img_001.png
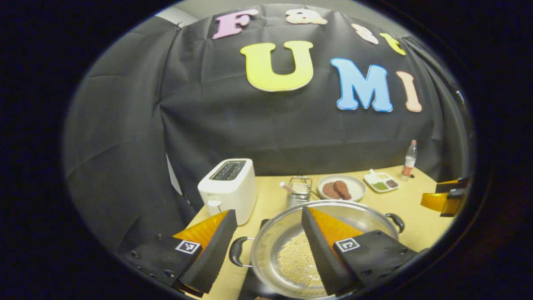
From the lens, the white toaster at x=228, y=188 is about 342 millimetres away.
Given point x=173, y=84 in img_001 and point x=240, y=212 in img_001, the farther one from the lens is point x=173, y=84 in img_001.
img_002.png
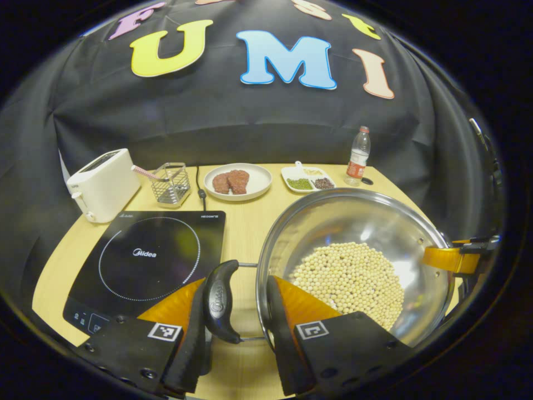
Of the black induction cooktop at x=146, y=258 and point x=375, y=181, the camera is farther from point x=375, y=181.
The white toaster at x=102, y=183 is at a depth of 329 millimetres.
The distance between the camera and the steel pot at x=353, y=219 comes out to 254 millimetres.
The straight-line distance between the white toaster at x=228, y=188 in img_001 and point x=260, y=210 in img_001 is 210 millimetres.
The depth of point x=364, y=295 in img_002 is 178 millimetres.
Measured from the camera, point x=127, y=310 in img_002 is 151 millimetres away.
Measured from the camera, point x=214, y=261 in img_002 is 264 millimetres away.
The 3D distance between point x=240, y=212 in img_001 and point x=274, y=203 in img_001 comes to 184 millimetres.
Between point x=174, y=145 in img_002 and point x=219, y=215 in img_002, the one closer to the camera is point x=219, y=215 in img_002.
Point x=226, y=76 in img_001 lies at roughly 584 millimetres from the camera.
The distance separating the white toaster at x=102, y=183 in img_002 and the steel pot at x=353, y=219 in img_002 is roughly 585 millimetres.
